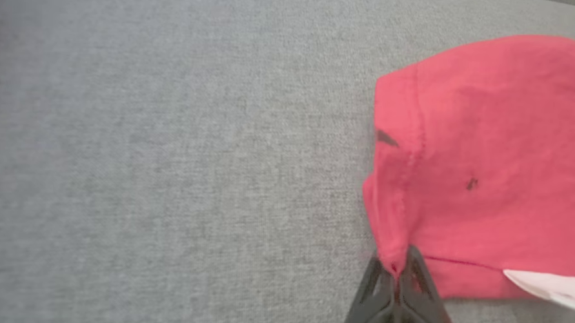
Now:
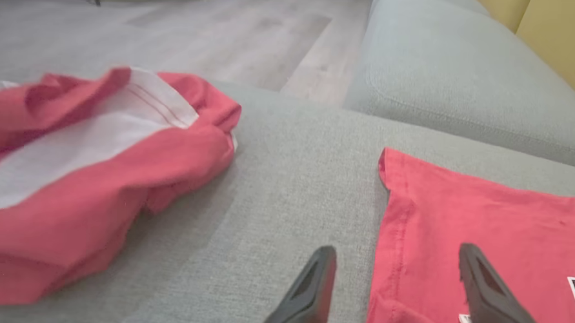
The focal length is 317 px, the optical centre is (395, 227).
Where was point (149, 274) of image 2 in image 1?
out of view
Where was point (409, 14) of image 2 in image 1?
out of view
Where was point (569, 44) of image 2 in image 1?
out of view
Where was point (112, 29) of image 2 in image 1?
out of view
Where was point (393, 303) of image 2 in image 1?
moved
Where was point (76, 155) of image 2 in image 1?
out of view
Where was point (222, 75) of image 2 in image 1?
out of view
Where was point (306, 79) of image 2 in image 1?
out of view
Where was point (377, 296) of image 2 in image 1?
moved
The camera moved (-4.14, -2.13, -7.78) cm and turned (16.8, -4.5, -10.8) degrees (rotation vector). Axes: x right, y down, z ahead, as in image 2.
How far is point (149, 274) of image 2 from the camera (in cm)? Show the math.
In image 1: out of view, so can't triangulate
Depth by eye ≈ 16.3 cm
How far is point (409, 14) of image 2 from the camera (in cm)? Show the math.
In image 1: out of view, so can't triangulate
Depth by eye ≈ 88.9 cm
